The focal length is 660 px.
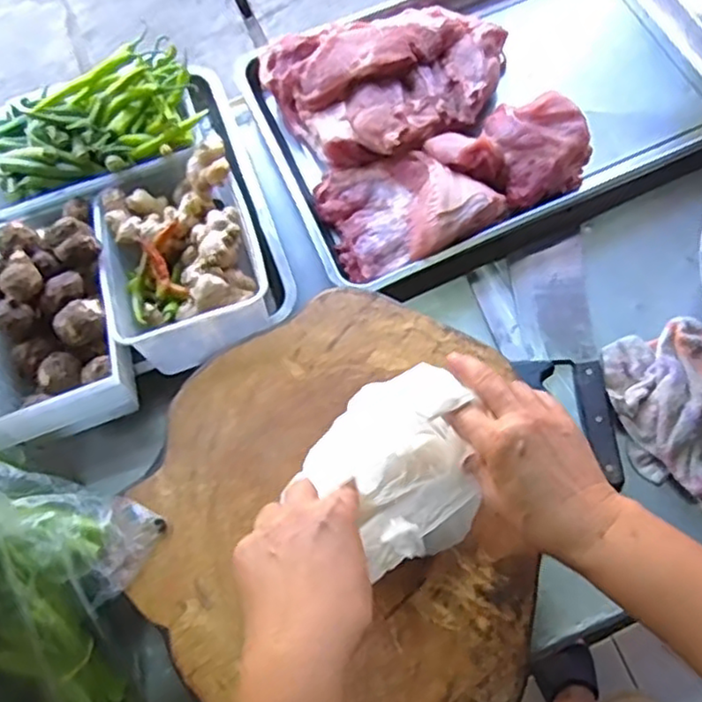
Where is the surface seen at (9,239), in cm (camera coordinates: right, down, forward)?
(-34.9, -11.4, 71.7)

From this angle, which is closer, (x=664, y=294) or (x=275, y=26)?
(x=664, y=294)

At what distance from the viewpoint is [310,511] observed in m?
0.402

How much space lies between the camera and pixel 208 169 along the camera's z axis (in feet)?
2.488

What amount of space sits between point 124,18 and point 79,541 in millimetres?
1939

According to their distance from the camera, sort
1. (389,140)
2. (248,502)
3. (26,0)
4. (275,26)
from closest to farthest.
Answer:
1. (248,502)
2. (389,140)
3. (275,26)
4. (26,0)

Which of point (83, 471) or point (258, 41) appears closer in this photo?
point (83, 471)

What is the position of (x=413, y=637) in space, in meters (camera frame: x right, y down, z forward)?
(0.054, 0.243, 0.560)

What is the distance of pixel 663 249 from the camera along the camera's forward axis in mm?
783

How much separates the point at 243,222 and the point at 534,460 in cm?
46.2

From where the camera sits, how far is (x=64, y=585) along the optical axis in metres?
0.580

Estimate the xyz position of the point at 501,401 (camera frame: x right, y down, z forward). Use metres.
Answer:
(0.102, 0.034, 0.444)

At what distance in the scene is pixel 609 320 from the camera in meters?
0.743

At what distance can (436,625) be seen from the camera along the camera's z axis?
1.834 ft

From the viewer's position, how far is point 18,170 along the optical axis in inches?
31.04

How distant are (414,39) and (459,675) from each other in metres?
0.706

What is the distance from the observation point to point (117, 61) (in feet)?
2.715

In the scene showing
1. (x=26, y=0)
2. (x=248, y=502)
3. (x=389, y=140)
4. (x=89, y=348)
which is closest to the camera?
(x=248, y=502)

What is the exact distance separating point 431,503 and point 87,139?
1.943ft

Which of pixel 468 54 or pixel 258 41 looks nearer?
pixel 468 54

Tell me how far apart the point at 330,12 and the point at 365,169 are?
1.315 m

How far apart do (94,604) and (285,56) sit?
25.36 inches

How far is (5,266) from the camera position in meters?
0.698
